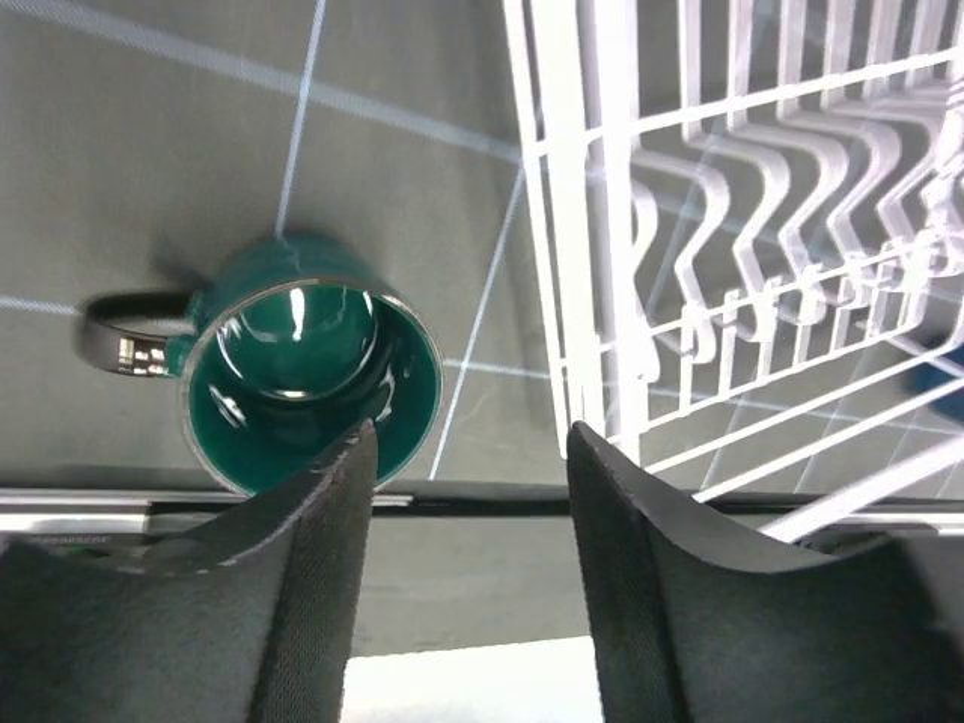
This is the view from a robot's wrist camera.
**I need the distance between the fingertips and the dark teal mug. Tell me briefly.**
146 mm in a straight line.

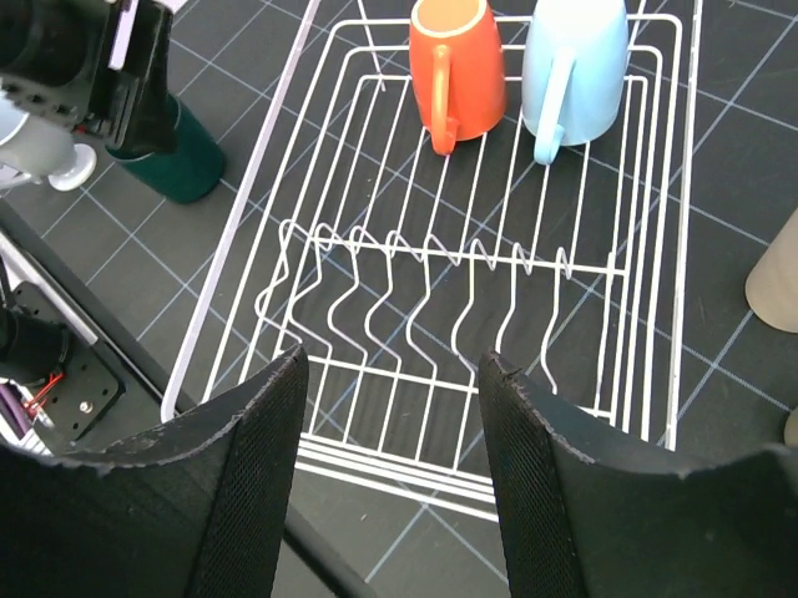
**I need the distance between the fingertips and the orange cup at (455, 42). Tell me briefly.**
303 mm in a straight line.

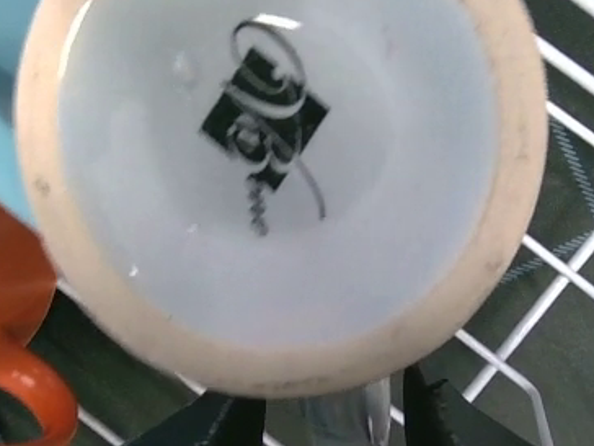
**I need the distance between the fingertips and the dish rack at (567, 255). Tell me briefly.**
88 mm in a straight line.

